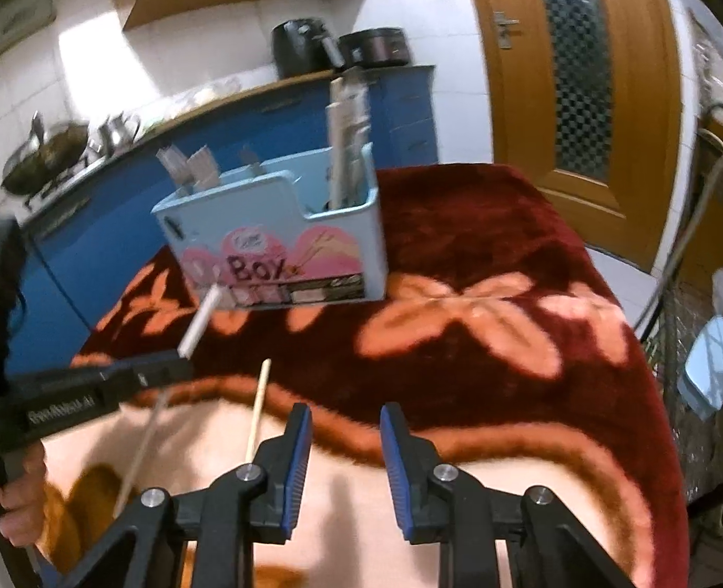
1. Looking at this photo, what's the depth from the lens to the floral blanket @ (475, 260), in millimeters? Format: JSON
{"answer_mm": 286}
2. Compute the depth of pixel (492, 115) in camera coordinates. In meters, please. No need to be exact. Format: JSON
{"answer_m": 1.20}
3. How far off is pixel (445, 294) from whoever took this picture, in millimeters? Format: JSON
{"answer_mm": 274}
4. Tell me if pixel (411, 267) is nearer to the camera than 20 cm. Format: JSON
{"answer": false}
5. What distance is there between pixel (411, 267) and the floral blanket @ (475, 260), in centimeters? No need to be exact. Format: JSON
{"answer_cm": 6}
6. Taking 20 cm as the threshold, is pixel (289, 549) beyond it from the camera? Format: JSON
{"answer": false}
